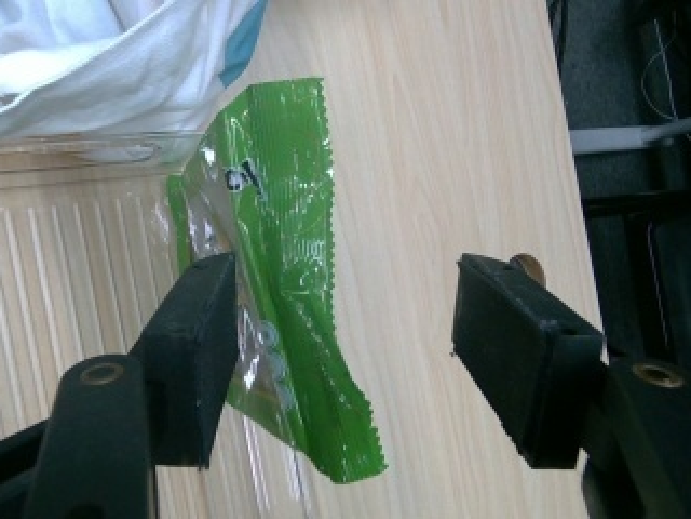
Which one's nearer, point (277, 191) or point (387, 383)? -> Going with point (277, 191).
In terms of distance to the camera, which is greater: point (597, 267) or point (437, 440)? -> Point (597, 267).
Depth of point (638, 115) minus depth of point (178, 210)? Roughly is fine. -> 49 in farther.
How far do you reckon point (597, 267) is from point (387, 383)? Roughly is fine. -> Around 46 in.
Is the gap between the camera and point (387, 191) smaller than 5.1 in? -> no
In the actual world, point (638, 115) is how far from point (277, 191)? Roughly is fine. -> approx 65 in
